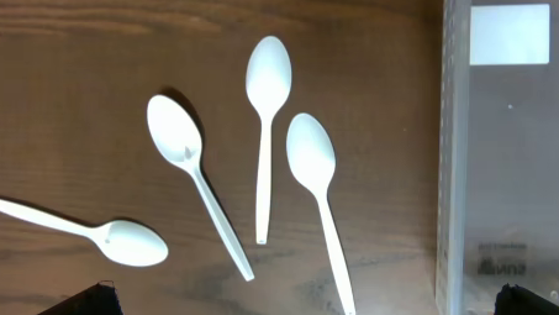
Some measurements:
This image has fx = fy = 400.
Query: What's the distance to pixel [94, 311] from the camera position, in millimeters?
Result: 90 mm
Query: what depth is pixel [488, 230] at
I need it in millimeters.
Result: 302 mm
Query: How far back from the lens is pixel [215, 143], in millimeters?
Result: 337 mm
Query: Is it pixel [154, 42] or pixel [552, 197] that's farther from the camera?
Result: pixel [154, 42]
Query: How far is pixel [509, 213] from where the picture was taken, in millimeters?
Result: 300 mm
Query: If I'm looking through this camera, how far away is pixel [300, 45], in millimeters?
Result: 325 mm
